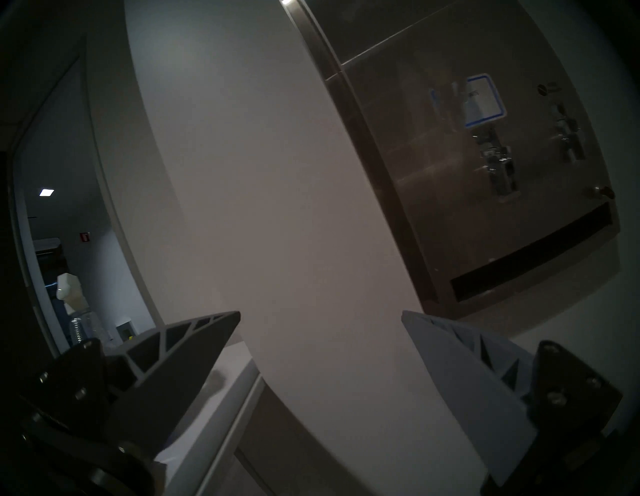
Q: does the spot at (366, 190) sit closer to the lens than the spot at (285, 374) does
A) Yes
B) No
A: A)
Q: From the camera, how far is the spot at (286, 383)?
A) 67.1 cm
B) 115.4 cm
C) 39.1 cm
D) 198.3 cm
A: C)
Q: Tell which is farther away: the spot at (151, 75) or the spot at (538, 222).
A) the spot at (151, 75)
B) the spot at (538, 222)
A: A)
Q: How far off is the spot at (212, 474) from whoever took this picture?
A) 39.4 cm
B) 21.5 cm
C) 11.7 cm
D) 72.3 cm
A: B)
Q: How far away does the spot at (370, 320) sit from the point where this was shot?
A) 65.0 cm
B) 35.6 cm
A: B)
